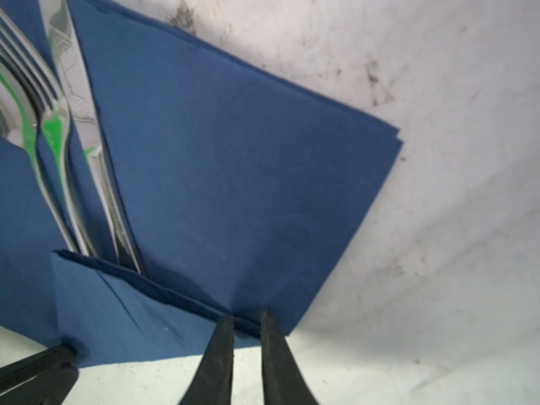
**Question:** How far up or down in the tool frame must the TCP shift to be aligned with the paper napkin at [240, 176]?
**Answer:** up 0.055 m

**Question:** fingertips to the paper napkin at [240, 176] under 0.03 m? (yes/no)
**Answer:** no

